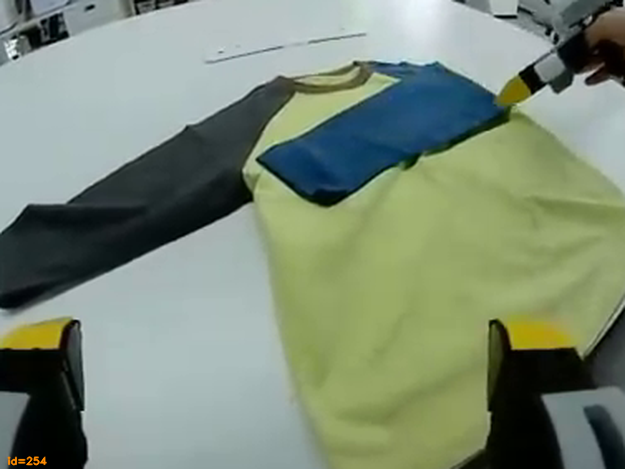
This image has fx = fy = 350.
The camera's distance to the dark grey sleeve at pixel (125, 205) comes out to 27 cm.
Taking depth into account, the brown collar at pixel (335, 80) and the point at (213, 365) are 36 cm apart.
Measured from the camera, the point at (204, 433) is 17 cm away.
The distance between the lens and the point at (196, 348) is 20 cm.
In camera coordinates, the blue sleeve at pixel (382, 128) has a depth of 32 cm.
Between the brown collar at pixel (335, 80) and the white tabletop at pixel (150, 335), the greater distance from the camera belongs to the brown collar.
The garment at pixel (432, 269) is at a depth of 23 cm.
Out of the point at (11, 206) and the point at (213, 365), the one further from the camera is the point at (11, 206).
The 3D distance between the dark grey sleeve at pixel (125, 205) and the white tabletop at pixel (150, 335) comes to 12 cm.
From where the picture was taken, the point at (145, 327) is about 21 cm away.
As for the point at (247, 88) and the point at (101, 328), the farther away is the point at (247, 88).
